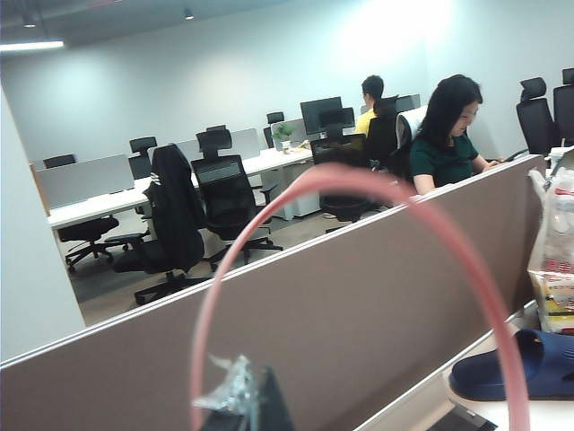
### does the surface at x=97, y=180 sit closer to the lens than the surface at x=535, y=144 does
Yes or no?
No.

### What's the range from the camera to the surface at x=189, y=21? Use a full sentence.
The camera's distance to the surface at x=189, y=21 comes out to 17.3 feet.

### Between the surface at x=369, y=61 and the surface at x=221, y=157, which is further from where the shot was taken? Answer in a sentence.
Of the surface at x=221, y=157 and the surface at x=369, y=61, the more distant from the viewpoint is the surface at x=369, y=61.

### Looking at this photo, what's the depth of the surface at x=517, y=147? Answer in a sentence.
Along the camera's viewing axis, the surface at x=517, y=147 is 15.6 feet out.

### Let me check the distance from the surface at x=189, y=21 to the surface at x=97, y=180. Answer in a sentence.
A string stretched from the surface at x=189, y=21 to the surface at x=97, y=180 would measure 8.6 feet.

